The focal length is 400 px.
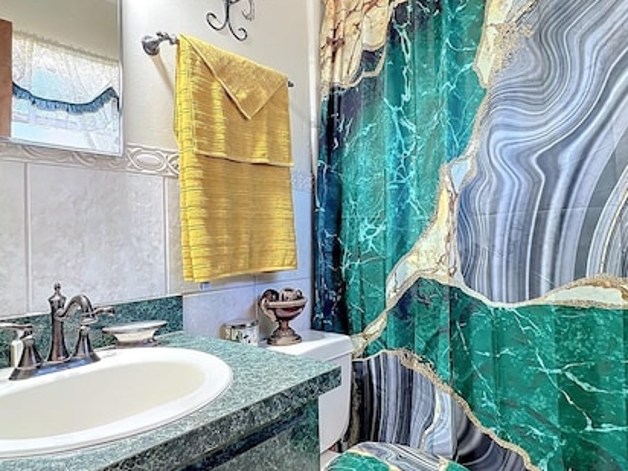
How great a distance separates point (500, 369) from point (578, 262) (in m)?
0.37

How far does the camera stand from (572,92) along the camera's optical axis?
3.79 ft

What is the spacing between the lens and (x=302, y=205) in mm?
1607

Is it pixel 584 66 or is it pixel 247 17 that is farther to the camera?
pixel 247 17

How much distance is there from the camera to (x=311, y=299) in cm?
163

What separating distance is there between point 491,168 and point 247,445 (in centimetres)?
105

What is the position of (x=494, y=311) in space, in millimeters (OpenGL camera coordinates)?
(534, -229, -1244)

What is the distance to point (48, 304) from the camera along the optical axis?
858 mm

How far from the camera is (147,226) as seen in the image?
3.49ft

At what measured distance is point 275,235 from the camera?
137cm

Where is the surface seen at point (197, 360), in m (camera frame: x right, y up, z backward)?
(-0.24, -0.26, -0.81)

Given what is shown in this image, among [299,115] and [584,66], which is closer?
[584,66]

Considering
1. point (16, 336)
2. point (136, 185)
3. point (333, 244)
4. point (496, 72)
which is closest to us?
point (16, 336)

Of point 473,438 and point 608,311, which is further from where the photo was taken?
point 473,438

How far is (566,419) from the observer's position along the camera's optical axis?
1.13 m

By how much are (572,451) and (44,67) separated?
1637 mm

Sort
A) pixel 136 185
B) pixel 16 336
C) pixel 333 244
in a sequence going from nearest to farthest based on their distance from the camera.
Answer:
1. pixel 16 336
2. pixel 136 185
3. pixel 333 244

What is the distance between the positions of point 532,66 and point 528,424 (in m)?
1.02

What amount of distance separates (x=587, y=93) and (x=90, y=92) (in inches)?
50.7

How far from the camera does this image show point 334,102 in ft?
5.34

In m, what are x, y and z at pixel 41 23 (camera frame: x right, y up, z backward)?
(-0.62, 0.48, -0.89)

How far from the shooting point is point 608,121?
111 centimetres

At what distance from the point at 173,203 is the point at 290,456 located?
2.45 feet
